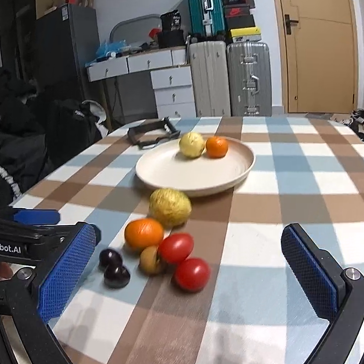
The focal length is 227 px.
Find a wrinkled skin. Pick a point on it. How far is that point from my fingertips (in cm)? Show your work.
Where the fingertips would meet: pixel (189, 225), depth ≈ 12.9 cm
Wrinkled skin: pixel (169, 207), depth ≈ 25.9 cm
Ahead = object depth - fingertip depth = 25.9 - 12.9 = 13.0 cm
Right of the fingertips ≈ -2.2 cm
Down from the fingertips ≈ 1.5 cm
Distance = √(ahead² + right² + down²) = √(13.0² + (-2.2)² + 1.5²) = 13.3 cm
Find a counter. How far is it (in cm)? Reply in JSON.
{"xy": [307, 167], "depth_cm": 37.3}
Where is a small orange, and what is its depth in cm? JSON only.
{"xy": [216, 146], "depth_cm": 42.9}
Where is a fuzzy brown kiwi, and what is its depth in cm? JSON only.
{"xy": [152, 260], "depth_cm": 20.6}
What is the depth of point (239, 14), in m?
1.821
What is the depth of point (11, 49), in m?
2.094
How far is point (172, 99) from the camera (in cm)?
212.6
